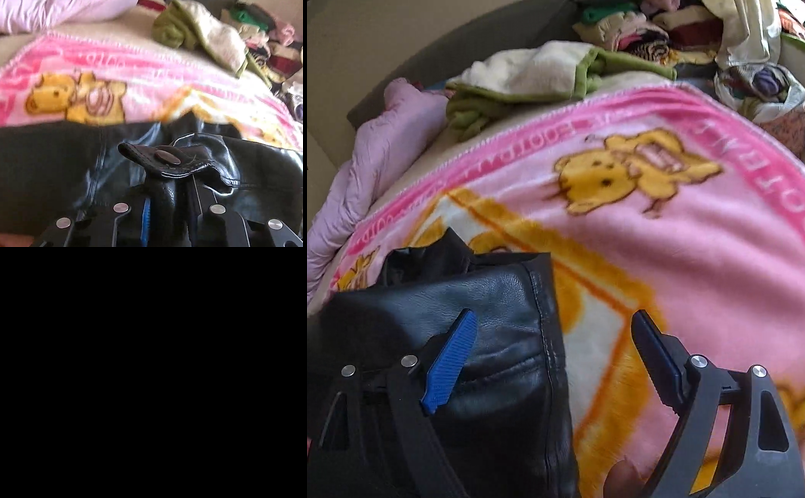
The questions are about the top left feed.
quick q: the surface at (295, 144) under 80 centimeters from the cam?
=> yes
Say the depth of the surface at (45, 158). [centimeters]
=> about 21 centimeters
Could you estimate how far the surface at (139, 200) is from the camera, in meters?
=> about 0.09 meters
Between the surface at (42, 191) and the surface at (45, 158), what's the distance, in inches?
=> about 2 inches
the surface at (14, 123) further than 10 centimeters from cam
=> yes
